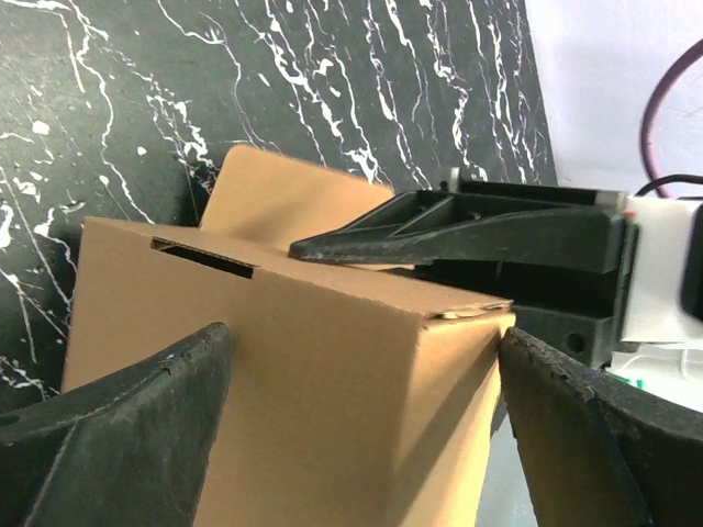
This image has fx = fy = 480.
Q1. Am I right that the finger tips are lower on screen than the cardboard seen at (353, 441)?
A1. no

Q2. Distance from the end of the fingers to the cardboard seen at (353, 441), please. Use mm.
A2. 37 mm

